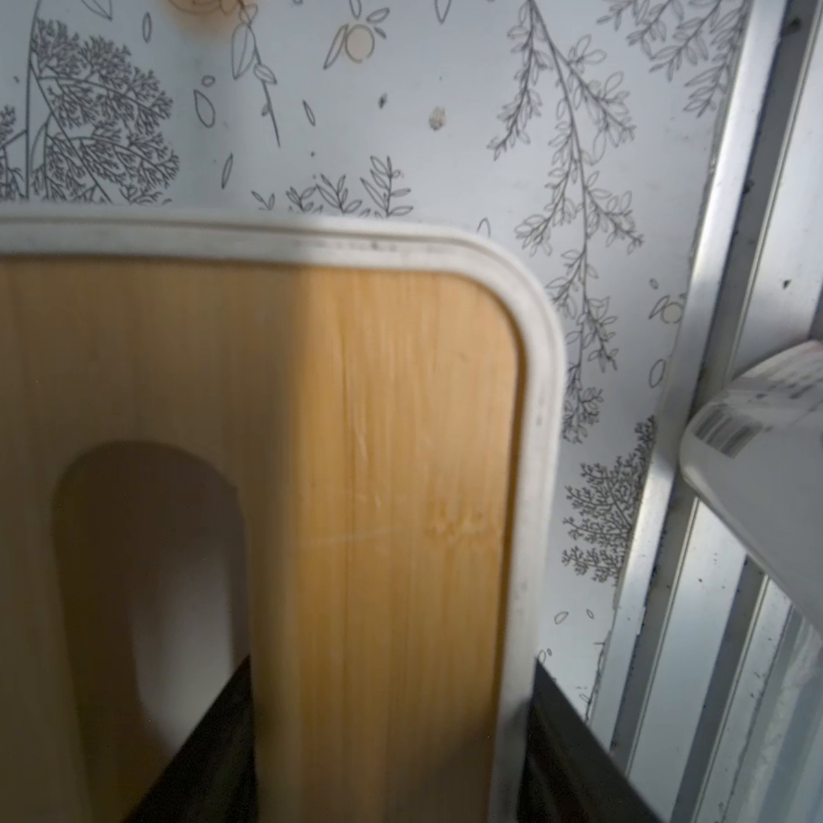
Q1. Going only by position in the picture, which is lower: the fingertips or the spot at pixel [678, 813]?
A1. the spot at pixel [678, 813]

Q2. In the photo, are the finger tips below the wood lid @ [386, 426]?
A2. yes

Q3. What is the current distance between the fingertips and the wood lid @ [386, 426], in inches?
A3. 2.1

